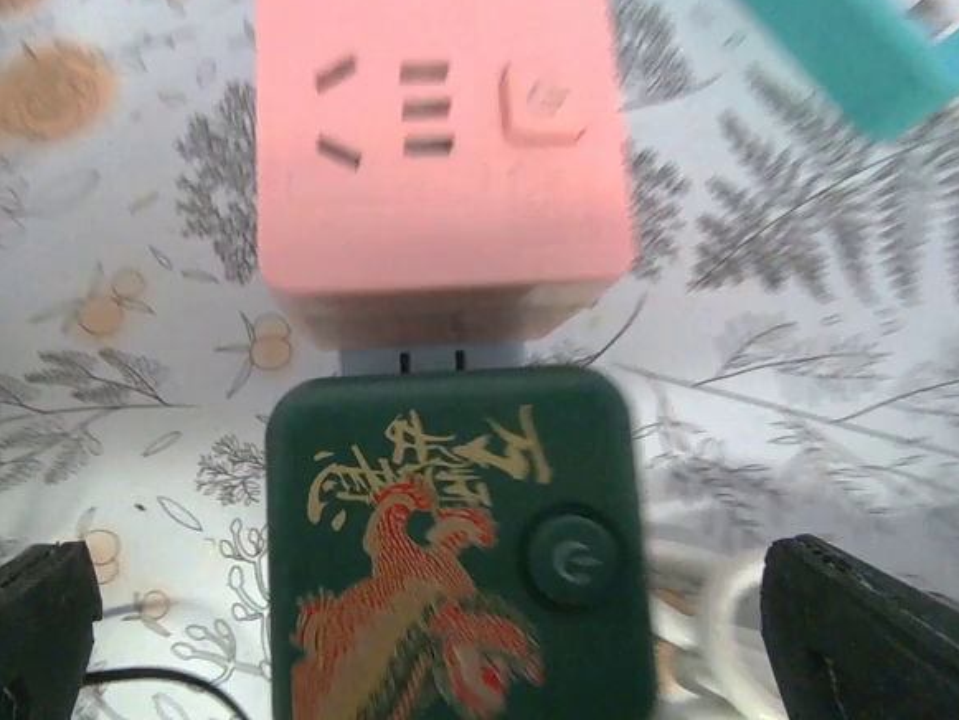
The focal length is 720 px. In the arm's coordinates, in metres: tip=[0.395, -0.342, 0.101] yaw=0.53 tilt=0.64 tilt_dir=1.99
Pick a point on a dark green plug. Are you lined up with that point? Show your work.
Dark green plug: pixel (451, 539)
Where the gripper would land if lowered vertically: (421, 572)
Offset right in the image ≈ 0.004 m
Offset up in the image ≈ 0.005 m
Image right, in the arm's axes = (cos(yaw), sin(yaw)) = (cos(0.53), sin(0.53)) = (0.863, 0.506)
Image up, in the arm's axes = (-sin(yaw), cos(yaw)) = (-0.506, 0.863)
Move = offset right · image right + offset up · image up = 0.004 · (0.863, 0.506) + 0.005 · (-0.506, 0.863) = (0.001, 0.006) m
New position = tip + move = (0.395, -0.342) + (0.001, 0.006) = (0.396, -0.336) m
Distance to move = √(0.001² + 0.006²) = 0.006 m
Lined up (within 0.02 m)? 0.006 < 0.02, so yes
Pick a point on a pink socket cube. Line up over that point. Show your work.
Pink socket cube: pixel (434, 109)
Where the gripper would land if lowered vertically: (421, 572)
Offset right in the image ≈ 0.003 m
Offset up in the image ≈ 0.071 m
Image right, in the arm's axes = (cos(yaw), sin(yaw)) = (cos(0.53), sin(0.53)) = (0.863, 0.506)
Image up, in the arm's axes = (-sin(yaw), cos(yaw)) = (-0.506, 0.863)
Move = offset right · image right + offset up · image up = 0.003 · (0.863, 0.506) + 0.071 · (-0.506, 0.863) = (-0.033, 0.063) m
New position = tip + move = (0.395, -0.342) + (-0.033, 0.063) = (0.362, -0.279) m
Distance to move = √((-0.033)² + 0.063²) = 0.071 m
Already lined up (within 0.02 m)? 0.071 ≥ 0.02, so no
